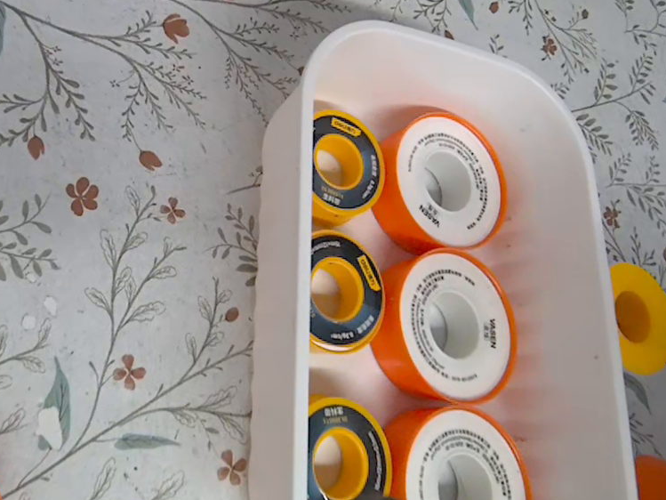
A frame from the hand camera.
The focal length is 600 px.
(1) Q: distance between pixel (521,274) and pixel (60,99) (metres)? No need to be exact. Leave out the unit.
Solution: 0.26
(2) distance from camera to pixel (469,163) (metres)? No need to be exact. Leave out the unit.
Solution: 0.36
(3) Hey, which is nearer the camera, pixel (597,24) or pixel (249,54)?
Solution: pixel (249,54)
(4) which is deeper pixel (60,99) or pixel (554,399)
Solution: pixel (554,399)
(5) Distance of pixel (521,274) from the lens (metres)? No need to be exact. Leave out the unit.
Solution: 0.36
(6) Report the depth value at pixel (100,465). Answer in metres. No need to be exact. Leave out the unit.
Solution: 0.25
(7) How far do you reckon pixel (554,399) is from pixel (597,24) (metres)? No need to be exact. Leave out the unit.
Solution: 0.27
